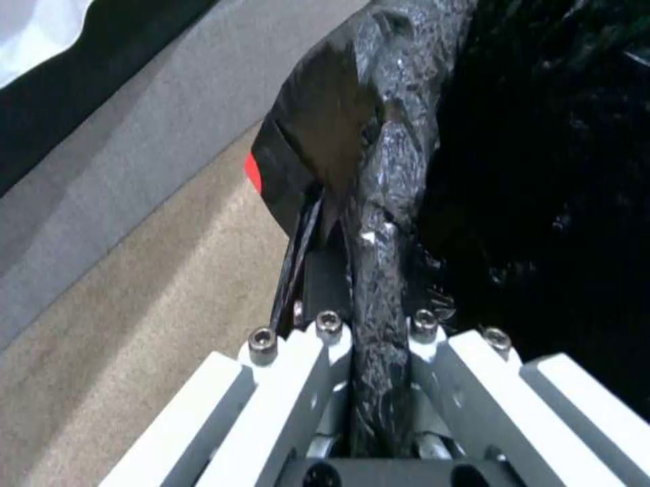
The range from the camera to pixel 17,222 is 35.3 centimetres.
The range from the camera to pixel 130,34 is 33.9 centimetres.
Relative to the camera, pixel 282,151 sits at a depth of 16.7 centimetres.
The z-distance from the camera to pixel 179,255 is 48.4 centimetres.
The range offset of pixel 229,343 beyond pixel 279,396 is 36.1 centimetres.
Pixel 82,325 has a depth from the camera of 43.6 centimetres.
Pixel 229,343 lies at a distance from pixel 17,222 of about 25.0 centimetres.
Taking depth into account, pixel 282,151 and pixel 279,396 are 11.2 centimetres apart.
